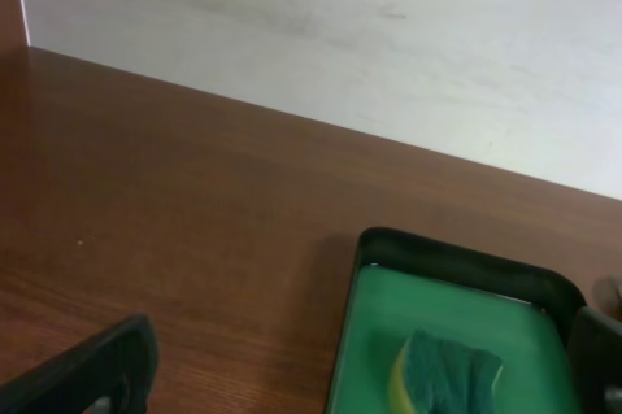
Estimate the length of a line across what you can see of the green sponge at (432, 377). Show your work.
Actual size: about 6.3 cm
Edges: (393, 372), (493, 385)
Size in pixels = sqrt((493 - 393)^2 + (385 - 372)^2) = 101 px
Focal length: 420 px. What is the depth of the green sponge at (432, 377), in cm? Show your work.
Distance = focal length * actual size / size in pixels = 420 * 6.3 / 101 = 26.2 cm
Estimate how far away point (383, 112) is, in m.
0.620
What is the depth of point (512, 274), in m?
0.363
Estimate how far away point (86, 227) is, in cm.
33.9
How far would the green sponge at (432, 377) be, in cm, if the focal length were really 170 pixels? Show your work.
Distance = focal length * actual size / size in pixels = 170 * 6.3 / 101 = 10.6 cm
